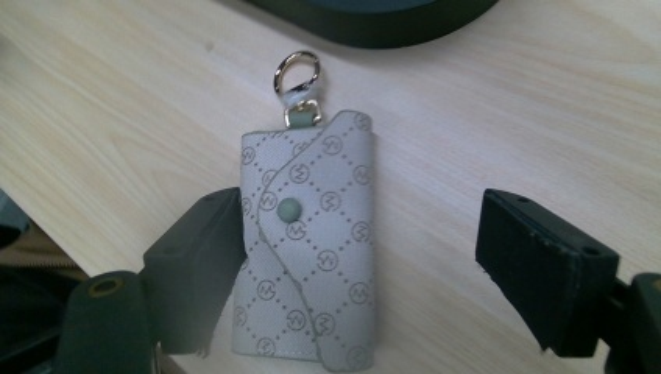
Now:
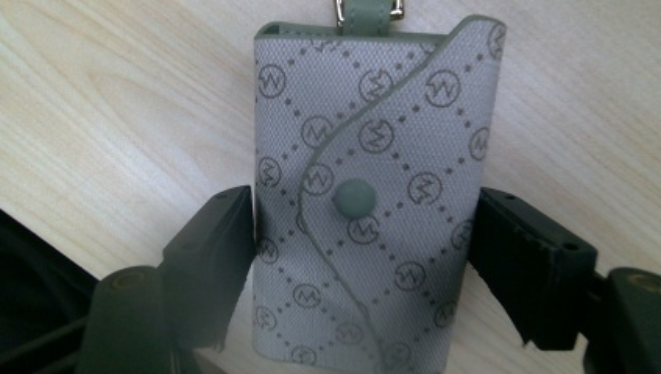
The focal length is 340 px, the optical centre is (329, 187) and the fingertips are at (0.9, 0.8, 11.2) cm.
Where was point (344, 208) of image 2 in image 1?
[283, 217]
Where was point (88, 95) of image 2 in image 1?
[148, 183]
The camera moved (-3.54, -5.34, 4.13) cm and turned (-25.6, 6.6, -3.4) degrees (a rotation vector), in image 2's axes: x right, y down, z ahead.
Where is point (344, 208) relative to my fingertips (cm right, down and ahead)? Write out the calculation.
Match in image 1: (283, 217)
Lens distortion: small
Corrected for the turn = (283, 217) rotated by (25.6, -6.6, 3.4) degrees = (240, 54)
Disparity in y = 54 - 208 = -154 px
Pixels from centre = 54 - 187 = -133 px
Depth = (focal length × move down - pixels from centre × move ahead) / disparity = (340 × (-5.34) - (-133) × 4.13) / (-154) = (-1815.6 - (-549.29)) / (-154) = -1266.31 / (-154) = 8.2 cm
Right of the camera = (x - centre x) × depth / focal length = (344 - 329) × 8.2 / 340 = 0.4 cm
Down from the camera = (y - centre y) × depth / focal length = (208 - 187) × 8.2 / 340 = 0.5 cm
From the fingertips = (right, down, depth) - fingertips = (0.4, 0.5, 8.2) - (0.9, 0.8, 11.2) = (-0.5, -0.3, -3.0) cm
Would closing now pinch that exact spot? maybe
